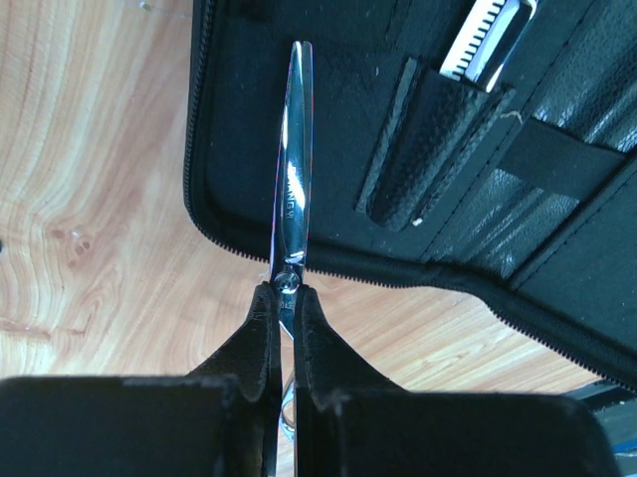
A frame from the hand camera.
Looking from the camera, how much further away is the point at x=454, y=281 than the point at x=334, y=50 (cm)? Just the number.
5.9
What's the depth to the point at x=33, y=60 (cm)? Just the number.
11.6
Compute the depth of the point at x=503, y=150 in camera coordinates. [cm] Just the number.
12.8
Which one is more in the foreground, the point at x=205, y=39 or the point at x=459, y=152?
point at x=205, y=39
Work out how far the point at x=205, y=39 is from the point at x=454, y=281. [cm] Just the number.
12.1
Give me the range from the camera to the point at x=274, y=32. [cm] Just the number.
10.5
